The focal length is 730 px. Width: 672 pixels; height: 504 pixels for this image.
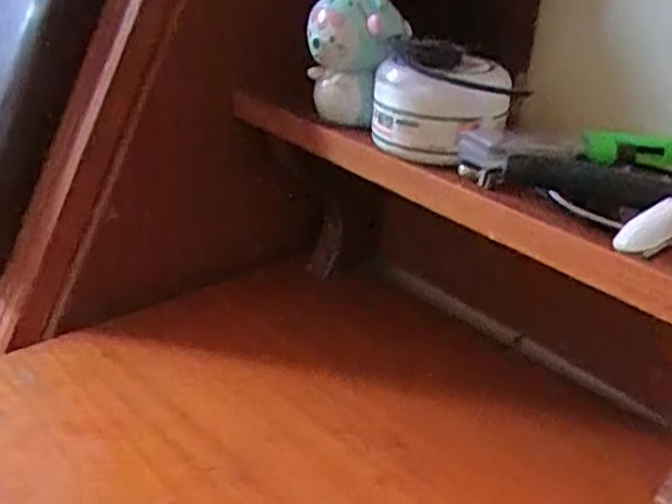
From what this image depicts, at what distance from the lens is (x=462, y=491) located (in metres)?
0.470

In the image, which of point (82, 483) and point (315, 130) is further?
point (315, 130)

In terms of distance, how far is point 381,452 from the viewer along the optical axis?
1.603 ft

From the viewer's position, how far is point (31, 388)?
52.3 centimetres

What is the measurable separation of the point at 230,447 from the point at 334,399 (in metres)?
0.090

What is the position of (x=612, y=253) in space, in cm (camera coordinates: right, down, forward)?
(14.6, 0.1, 38.7)

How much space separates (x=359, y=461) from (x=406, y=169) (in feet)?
0.641

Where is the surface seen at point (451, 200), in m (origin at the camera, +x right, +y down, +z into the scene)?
(0.073, -0.033, 0.466)

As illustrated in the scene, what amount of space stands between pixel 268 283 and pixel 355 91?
0.886ft

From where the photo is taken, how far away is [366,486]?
460 millimetres

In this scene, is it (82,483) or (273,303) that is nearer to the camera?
(82,483)

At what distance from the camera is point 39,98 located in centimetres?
54.5

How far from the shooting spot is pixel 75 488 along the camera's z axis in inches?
17.39

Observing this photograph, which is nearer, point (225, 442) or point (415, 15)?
point (225, 442)

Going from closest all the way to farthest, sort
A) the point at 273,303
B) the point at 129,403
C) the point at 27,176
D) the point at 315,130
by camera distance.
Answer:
1. the point at 129,403
2. the point at 315,130
3. the point at 27,176
4. the point at 273,303

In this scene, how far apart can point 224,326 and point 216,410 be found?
0.255 metres

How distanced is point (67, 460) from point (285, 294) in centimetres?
35.2

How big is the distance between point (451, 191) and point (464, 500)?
0.197 meters

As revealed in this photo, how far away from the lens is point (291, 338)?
814 millimetres

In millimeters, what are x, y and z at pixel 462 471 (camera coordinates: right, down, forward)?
(83, 145, 483)

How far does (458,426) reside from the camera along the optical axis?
52.0 cm

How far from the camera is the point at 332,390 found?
544mm

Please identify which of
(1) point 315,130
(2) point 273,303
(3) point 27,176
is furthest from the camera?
(2) point 273,303
